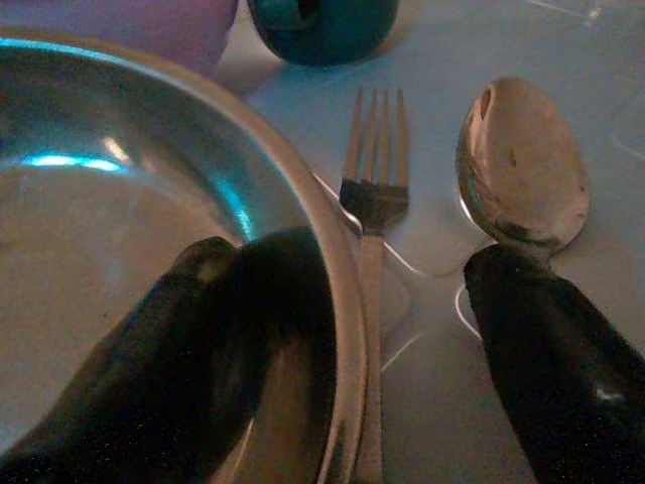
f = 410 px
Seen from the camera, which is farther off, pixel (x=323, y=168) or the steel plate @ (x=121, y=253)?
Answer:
Pixel (x=323, y=168) is further away.
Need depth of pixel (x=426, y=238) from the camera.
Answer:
About 12 centimeters from the camera.
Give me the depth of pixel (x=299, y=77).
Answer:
The depth is 18 centimeters.
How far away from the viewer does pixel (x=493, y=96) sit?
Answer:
I'd say 12 centimeters.
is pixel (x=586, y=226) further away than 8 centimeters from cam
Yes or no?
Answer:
Yes.
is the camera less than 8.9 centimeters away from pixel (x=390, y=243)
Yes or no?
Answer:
No.
